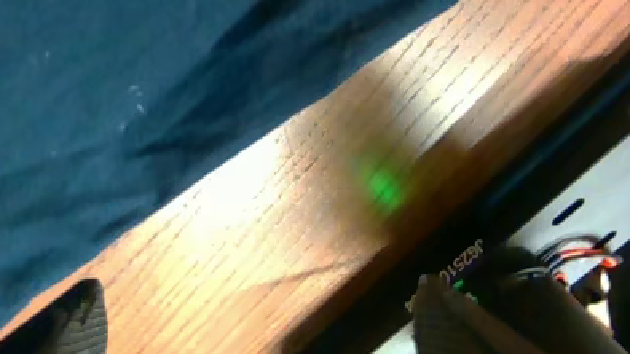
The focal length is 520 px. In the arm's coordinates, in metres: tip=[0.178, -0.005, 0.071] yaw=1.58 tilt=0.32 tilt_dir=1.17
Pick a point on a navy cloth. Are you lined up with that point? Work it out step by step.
Navy cloth: at (55, 15)
Where the gripper would land: (181, 107)
Gap right in the image ≈ -0.032 m
Gap up in the image ≈ 0.033 m
Image right, in the arm's axes = (cos(yaw), sin(yaw)) = (cos(1.58), sin(1.58)) = (-0.009, 1.000)
Image up, in the arm's axes = (-sin(yaw), cos(yaw)) = (-1.000, -0.009)
Move = gap right * image right + gap up * image up = -0.032 * (-0.009, 1.000) + 0.033 * (-1.000, -0.009) = (-0.033, -0.032) m
Goal = tip + move = (0.178, -0.005) + (-0.033, -0.032) = (0.145, -0.037) m
Distance to move = sqrt((-0.033)^2 + (-0.032)^2) = 0.046 m
Lined up (within 0.02 m)? 0.046 >= 0.02, so no
